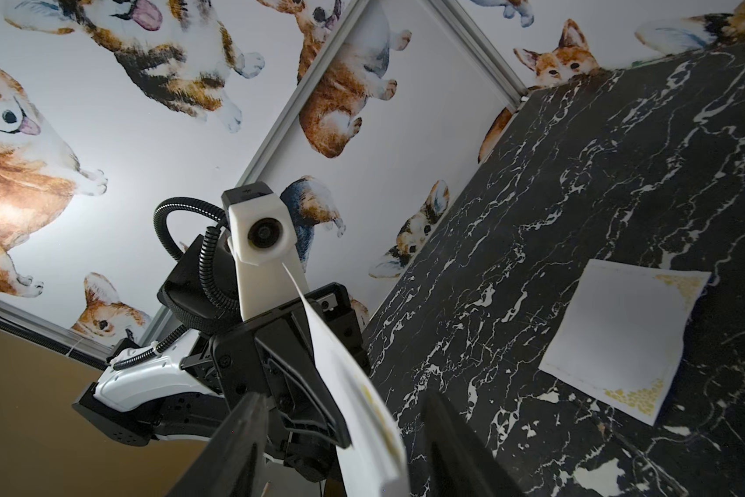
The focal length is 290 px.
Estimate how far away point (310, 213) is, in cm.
69.9
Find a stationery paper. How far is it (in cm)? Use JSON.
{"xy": [615, 348], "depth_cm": 29.7}
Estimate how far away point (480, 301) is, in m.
0.479
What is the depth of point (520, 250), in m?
0.467
